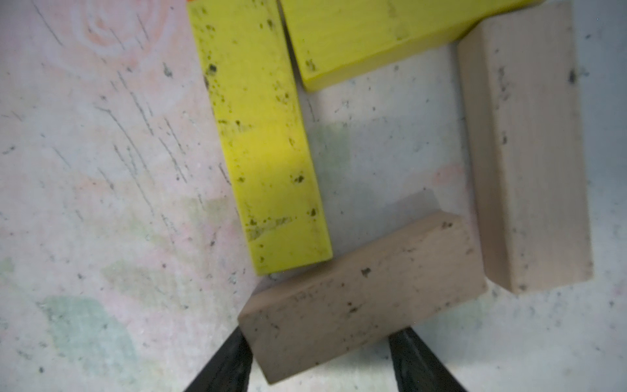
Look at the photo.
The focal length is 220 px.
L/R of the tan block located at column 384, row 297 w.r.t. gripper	right
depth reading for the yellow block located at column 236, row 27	7 centimetres
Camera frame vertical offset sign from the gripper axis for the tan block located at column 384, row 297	up
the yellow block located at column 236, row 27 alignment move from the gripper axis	left by 3 centimetres; up by 10 centimetres
